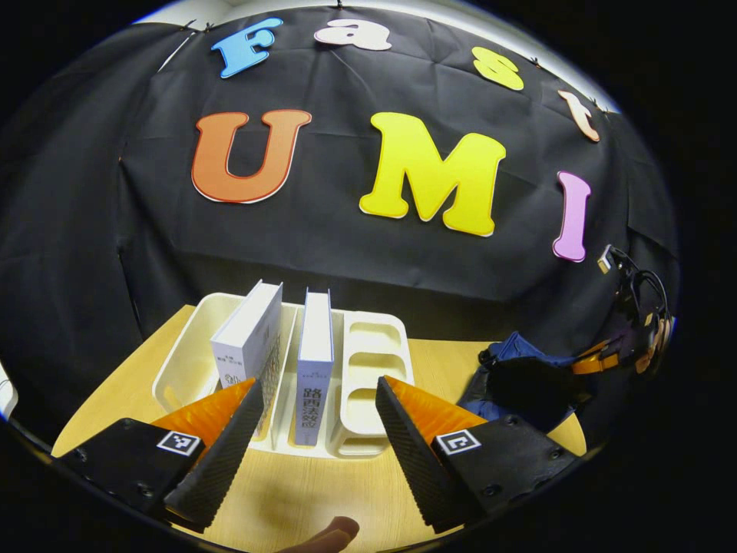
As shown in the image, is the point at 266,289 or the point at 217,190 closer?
the point at 266,289

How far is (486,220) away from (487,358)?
0.363 m

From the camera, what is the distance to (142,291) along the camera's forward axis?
0.474m

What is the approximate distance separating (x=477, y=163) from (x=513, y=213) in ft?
0.529

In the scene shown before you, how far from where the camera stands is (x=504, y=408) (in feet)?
1.111

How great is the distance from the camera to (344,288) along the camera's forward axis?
54.0cm

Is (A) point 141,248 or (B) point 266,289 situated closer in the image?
(B) point 266,289

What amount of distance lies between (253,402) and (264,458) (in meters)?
0.236

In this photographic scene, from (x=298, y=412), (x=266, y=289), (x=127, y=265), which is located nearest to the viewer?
(x=298, y=412)

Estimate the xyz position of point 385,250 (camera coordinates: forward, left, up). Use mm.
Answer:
(521, -37, 63)

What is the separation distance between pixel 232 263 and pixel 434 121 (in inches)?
23.88

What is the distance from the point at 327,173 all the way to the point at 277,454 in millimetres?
571

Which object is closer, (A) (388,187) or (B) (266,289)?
(B) (266,289)

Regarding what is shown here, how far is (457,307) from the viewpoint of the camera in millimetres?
592

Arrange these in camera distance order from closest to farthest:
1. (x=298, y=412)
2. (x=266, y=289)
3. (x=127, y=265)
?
(x=298, y=412) < (x=266, y=289) < (x=127, y=265)

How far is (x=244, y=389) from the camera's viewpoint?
0.113 meters

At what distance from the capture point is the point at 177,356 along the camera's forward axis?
0.228 meters

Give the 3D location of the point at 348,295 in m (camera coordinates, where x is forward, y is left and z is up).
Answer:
(0.547, 0.046, -0.048)

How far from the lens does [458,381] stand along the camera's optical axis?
1.554 ft

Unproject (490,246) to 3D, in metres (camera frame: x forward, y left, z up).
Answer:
(0.536, -0.302, 0.082)

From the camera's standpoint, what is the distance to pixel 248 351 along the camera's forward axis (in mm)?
185

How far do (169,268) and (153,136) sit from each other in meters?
0.436

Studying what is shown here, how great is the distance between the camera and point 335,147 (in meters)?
0.443
